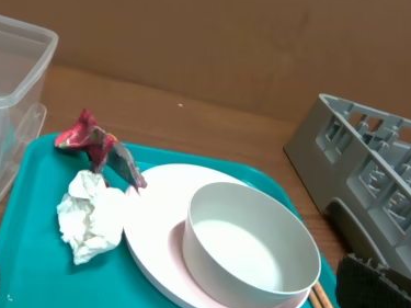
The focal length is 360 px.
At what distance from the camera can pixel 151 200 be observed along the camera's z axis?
1.151ft

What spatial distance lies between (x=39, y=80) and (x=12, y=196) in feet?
0.36

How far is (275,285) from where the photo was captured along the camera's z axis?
331 mm

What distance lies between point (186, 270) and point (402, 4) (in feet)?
1.91

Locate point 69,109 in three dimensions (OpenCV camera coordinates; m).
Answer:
(-0.182, -0.060, 0.458)

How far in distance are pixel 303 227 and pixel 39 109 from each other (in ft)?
1.04

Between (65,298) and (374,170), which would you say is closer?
(65,298)

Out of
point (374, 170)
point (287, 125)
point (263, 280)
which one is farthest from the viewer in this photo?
point (287, 125)

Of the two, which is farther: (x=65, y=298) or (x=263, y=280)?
(x=263, y=280)

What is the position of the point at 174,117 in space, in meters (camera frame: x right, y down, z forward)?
(-0.049, -0.056, 0.550)

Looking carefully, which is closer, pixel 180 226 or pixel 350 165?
pixel 180 226

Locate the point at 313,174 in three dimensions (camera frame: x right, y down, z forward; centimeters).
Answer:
(14.9, 2.9, 51.5)

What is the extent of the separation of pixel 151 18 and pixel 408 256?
0.46 meters

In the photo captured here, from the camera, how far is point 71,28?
0.53 meters

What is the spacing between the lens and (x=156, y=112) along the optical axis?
1.789 feet

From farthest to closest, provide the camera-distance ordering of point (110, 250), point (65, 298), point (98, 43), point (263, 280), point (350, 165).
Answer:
point (98, 43)
point (350, 165)
point (263, 280)
point (110, 250)
point (65, 298)

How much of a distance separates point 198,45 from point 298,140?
0.22 meters

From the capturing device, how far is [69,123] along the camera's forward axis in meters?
0.43

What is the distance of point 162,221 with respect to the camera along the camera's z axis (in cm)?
34.5

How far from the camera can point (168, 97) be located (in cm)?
60.8

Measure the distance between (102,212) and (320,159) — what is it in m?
0.34

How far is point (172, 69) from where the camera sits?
0.60 metres

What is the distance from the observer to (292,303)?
0.29 meters
